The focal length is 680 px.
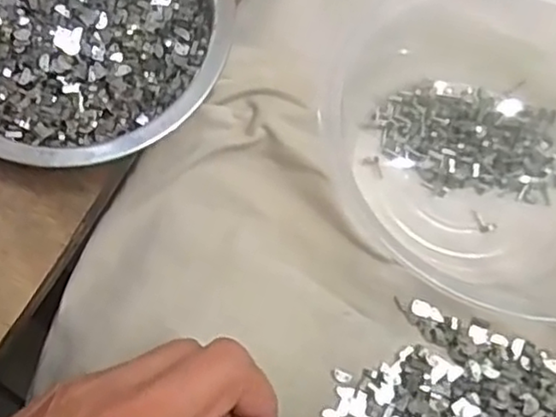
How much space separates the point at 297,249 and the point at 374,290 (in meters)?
0.04

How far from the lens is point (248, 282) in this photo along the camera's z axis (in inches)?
10.96

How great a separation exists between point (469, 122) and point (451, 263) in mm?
62

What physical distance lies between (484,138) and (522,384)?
0.327 feet

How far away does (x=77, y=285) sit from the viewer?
0.29 meters

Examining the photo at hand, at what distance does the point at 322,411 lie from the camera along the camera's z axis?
0.27m

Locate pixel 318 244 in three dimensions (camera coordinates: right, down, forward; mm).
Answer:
(15, 14, 290)

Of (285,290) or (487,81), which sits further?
(487,81)

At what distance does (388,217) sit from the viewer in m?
0.30

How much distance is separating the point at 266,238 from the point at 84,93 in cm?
9.5

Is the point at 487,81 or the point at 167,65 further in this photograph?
the point at 487,81

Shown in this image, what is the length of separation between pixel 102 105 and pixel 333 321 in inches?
4.86

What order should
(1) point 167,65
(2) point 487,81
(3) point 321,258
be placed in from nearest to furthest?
1. (1) point 167,65
2. (3) point 321,258
3. (2) point 487,81

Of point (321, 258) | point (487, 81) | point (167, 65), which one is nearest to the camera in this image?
point (167, 65)

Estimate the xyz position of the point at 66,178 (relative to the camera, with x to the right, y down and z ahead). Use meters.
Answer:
(-0.083, -0.012, 0.257)

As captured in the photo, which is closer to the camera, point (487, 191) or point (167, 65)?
point (167, 65)

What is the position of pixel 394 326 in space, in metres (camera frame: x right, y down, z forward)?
(0.042, 0.045, 0.283)

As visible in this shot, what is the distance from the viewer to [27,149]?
23.0cm

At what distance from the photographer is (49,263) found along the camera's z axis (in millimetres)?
248

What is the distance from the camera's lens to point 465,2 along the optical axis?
0.33 m

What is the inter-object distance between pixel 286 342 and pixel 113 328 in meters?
0.07

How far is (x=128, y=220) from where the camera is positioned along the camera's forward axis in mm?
291

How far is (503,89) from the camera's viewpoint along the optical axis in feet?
1.05
